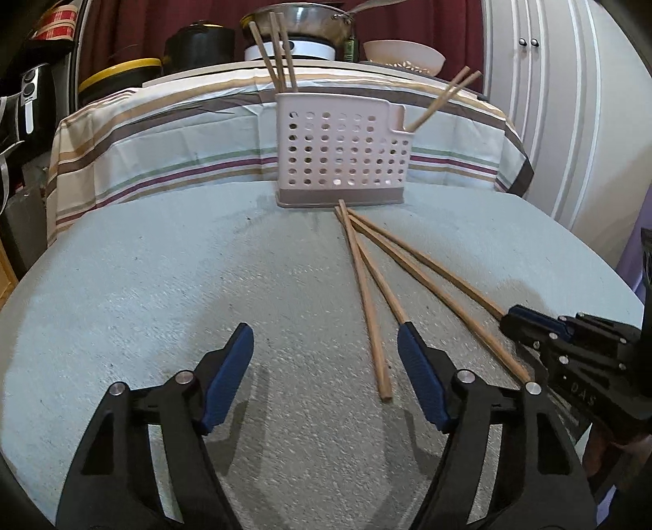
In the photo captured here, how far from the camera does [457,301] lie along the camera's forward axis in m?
0.183

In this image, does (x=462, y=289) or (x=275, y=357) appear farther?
(x=462, y=289)

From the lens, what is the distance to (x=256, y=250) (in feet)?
0.748

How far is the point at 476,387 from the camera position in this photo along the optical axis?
6.3 centimetres

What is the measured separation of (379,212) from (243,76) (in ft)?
1.266

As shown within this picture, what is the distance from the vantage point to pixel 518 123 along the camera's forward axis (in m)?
0.689

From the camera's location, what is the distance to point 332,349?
0.478 feet

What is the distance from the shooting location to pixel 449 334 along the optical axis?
15.6cm

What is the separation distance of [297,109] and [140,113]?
0.392 metres

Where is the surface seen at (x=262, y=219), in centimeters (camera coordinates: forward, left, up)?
(28.0, 7.3, 5.1)

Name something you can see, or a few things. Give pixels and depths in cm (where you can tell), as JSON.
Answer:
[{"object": "white bowl", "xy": [403, 55], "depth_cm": 44.1}, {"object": "pan", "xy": [301, 20]}, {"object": "white perforated utensil holder", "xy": [342, 157], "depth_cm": 29.1}, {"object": "table", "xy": [162, 265], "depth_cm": 20.2}, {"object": "striped cloth", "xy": [162, 142], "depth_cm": 39.7}]

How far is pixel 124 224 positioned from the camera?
0.271 meters

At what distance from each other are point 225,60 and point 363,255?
691mm

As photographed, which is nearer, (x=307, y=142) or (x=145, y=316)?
(x=145, y=316)

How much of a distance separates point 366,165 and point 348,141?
4.1 centimetres

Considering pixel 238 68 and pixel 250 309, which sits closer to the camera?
pixel 250 309

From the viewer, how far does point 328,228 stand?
0.268 metres

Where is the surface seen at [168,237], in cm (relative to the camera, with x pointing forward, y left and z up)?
(24.3, 17.9, 3.0)
